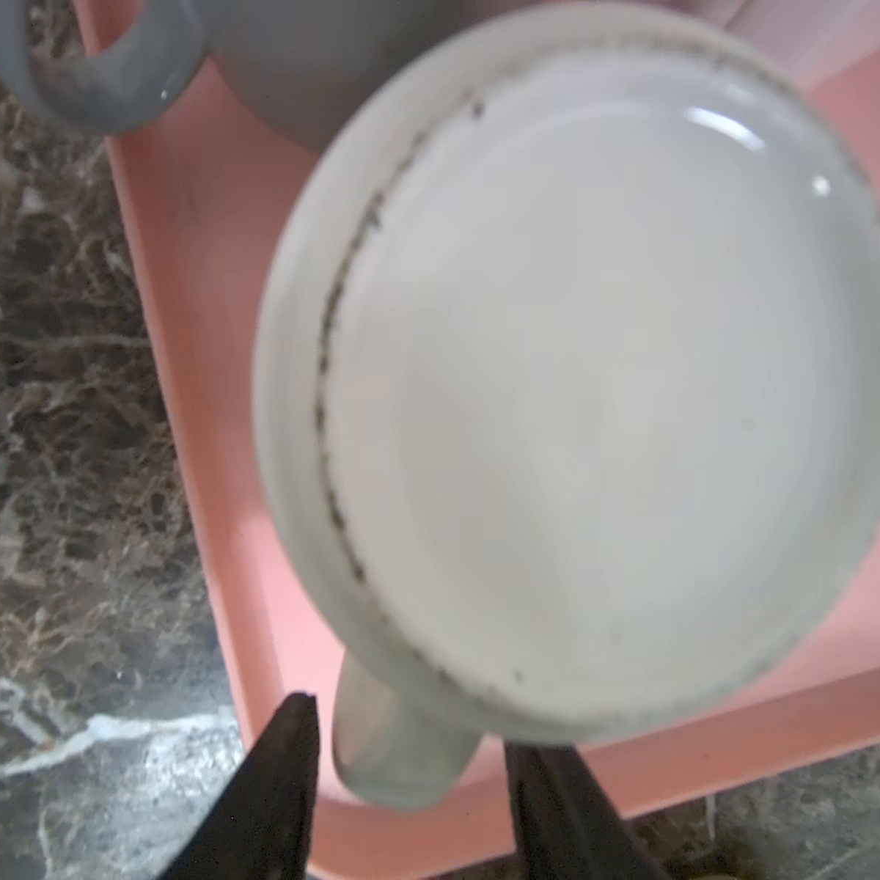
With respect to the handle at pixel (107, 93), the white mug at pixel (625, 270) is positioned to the right in the frame.
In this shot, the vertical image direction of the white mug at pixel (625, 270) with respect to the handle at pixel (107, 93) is down.
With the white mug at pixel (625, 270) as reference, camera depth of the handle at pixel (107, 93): farther.
